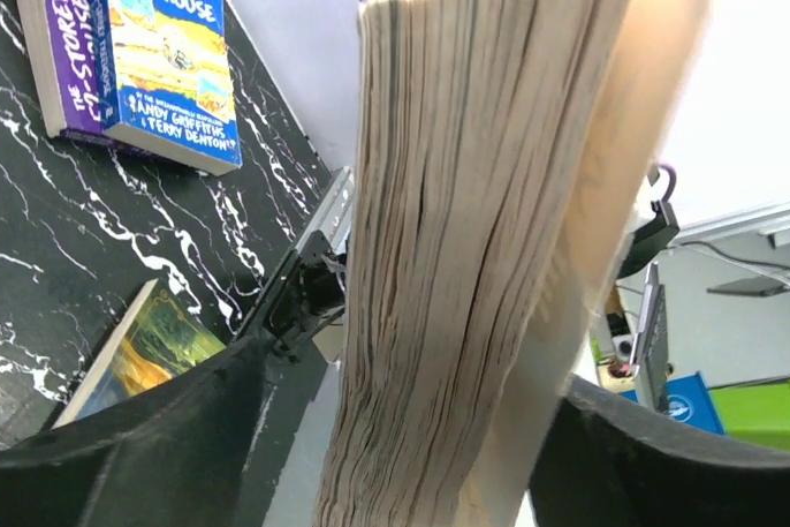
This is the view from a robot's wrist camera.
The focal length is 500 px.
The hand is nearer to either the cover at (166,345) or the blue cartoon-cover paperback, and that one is the cover.
